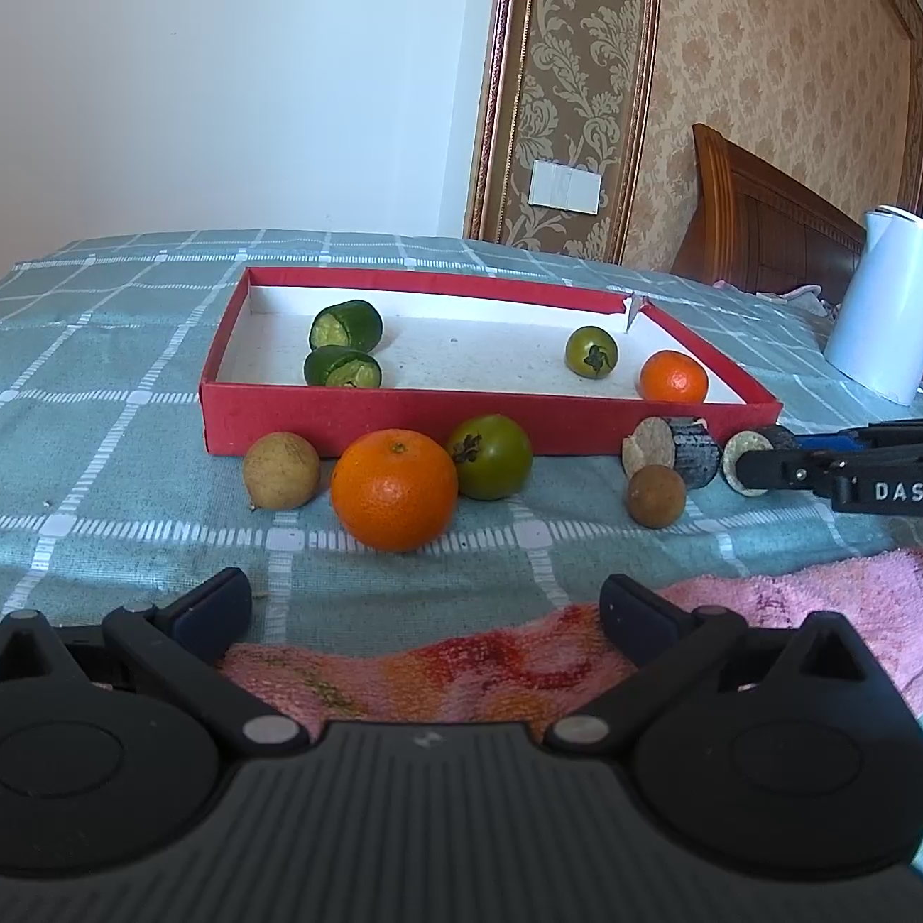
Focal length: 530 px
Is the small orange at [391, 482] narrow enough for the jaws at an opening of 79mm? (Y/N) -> Y
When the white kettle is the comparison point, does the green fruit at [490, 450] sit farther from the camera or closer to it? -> closer
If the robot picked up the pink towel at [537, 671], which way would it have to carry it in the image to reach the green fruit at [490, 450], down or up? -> up
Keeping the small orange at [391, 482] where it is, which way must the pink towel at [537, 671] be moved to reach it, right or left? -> left
